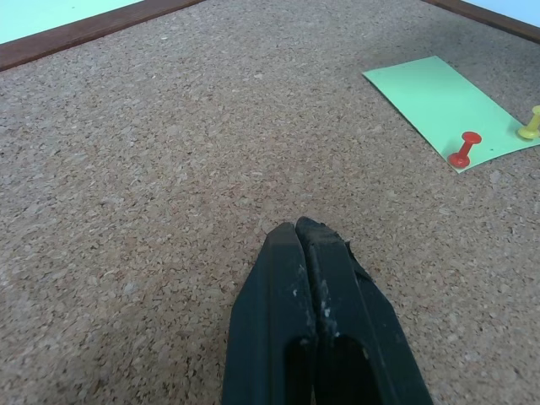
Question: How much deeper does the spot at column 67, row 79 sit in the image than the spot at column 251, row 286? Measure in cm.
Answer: 7.3

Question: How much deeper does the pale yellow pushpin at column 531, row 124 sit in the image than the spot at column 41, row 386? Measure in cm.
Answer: 6.3

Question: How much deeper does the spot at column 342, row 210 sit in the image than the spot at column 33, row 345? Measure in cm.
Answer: 3.1

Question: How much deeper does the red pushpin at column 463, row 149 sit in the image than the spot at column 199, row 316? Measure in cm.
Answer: 3.8

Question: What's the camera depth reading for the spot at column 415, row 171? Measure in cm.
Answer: 12.8

